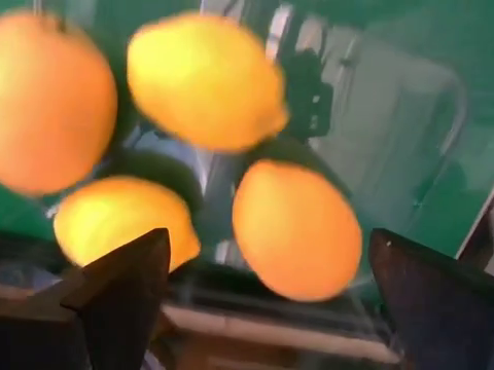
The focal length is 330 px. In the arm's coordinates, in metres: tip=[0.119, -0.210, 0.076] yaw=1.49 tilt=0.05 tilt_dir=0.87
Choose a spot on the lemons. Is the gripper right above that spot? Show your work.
Lemons: at (297, 226)
Spot straight below the gripper: (263, 199)
Gap right in the image ≈ 0.015 m
Gap up in the image ≈ -0.011 m
Image right, in the arm's axes = (cos(yaw), sin(yaw)) = (cos(1.49), sin(1.49)) = (0.081, 0.997)
Image up, in the arm's axes = (-sin(yaw), cos(yaw)) = (-0.997, 0.081)
Move = gap right · image right + gap up · image up = 0.015 · (0.081, 0.997) + (-0.011) · (-0.997, 0.081) = (0.012, 0.014) m
Goal = tip + move = (0.119, -0.210) + (0.012, 0.014) = (0.131, -0.196) m
Length of the move = √(0.012² + 0.014²) = 0.018 m
Lined up (within 0.02 m)? 0.018 < 0.02, so yes
